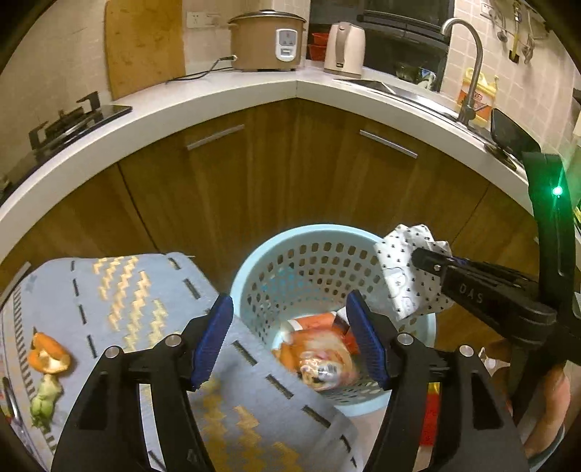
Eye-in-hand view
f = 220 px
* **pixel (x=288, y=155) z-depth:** 639mm
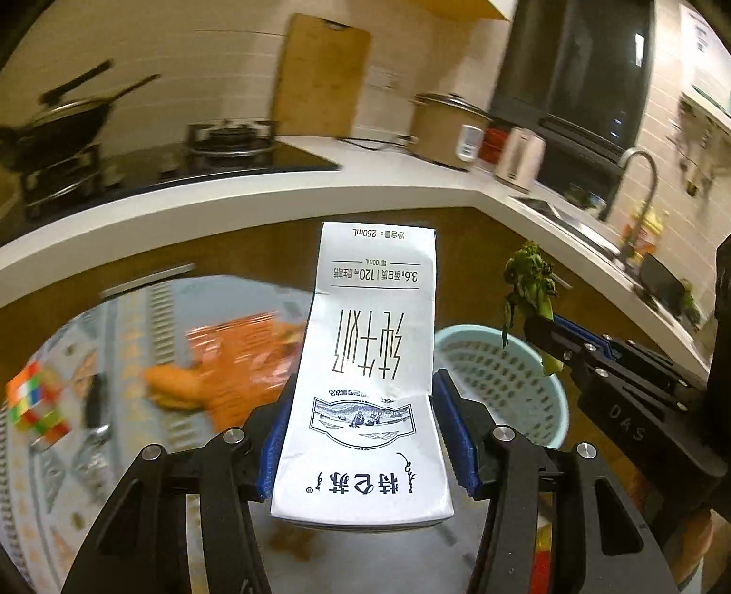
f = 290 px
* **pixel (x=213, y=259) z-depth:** 385mm
